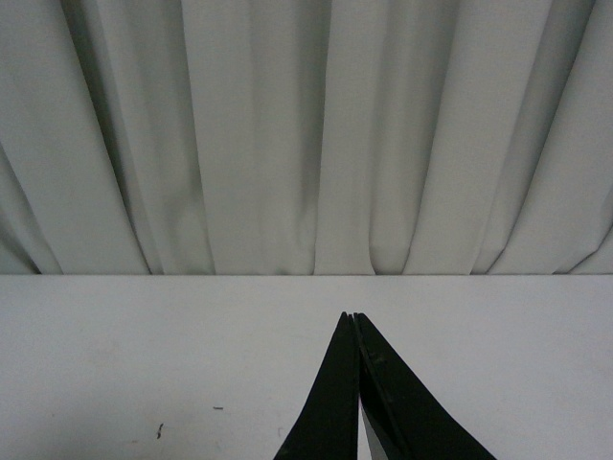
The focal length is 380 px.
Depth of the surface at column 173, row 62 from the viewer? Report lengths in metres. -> 0.39 metres
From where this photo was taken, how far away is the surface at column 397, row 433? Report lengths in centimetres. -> 6 centimetres
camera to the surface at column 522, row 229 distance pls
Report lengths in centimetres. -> 48 centimetres
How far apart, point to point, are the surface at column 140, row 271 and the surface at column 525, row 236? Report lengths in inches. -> 21 inches
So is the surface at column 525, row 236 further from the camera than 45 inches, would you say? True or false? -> false
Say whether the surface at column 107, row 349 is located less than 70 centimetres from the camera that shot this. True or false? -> true
